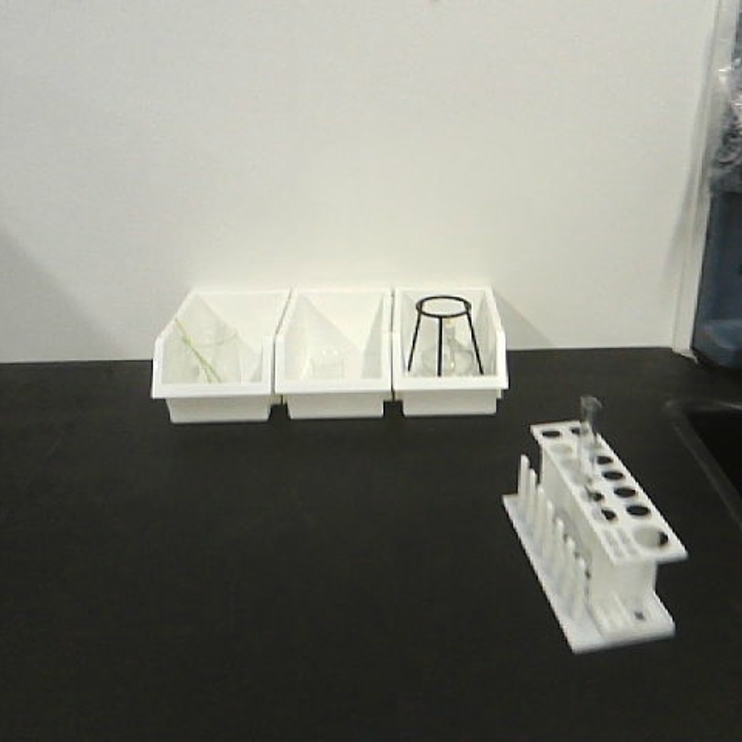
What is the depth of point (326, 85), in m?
1.069
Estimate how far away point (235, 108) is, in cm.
108.2
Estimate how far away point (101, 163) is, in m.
1.098
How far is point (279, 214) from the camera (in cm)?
113.2
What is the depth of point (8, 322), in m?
1.183
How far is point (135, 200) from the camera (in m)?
1.127
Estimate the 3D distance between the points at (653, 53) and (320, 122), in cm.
47.6
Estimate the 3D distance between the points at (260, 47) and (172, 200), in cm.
25.4
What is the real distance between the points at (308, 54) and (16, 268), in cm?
53.9
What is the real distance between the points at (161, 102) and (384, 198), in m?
0.332
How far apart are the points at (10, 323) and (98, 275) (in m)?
0.159
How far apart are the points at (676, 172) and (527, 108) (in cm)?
24.4
